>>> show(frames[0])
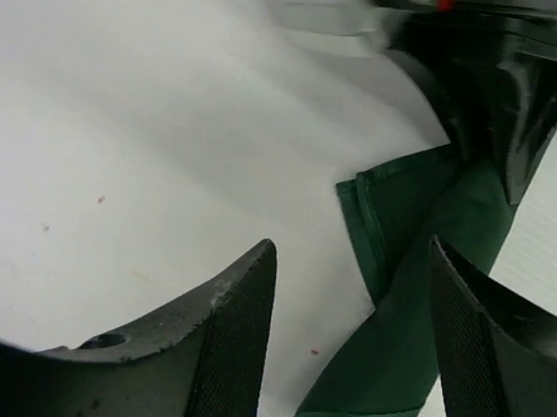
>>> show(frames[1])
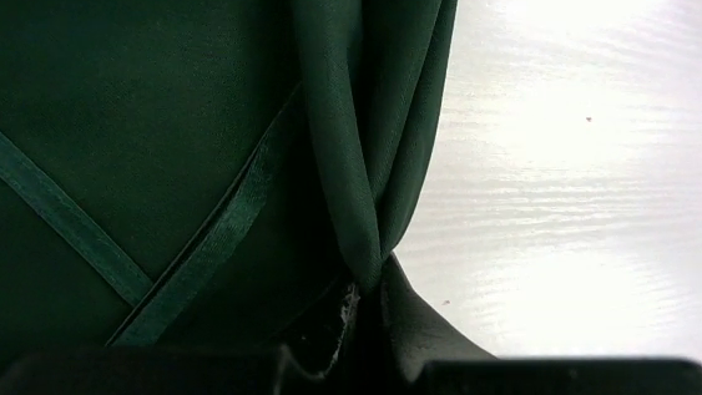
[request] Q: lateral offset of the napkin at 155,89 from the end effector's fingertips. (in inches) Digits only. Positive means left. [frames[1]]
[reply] +2.2
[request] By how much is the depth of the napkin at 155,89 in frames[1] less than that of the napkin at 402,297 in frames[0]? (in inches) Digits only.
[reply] 4.0
